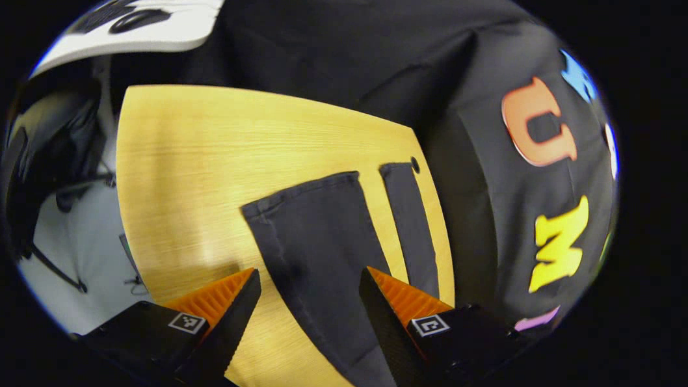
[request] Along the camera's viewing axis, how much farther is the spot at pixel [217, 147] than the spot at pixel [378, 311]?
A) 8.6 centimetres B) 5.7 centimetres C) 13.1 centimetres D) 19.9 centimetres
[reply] B
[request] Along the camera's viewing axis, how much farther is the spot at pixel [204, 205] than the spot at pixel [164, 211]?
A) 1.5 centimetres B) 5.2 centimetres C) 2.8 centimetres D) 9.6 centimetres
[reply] C
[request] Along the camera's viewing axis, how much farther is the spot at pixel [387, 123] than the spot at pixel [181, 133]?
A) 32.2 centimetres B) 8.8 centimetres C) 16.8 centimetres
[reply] A
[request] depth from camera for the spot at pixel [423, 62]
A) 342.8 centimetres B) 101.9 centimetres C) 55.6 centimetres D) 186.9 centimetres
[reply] C
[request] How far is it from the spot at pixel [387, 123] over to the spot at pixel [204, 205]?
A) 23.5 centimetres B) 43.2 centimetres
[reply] B
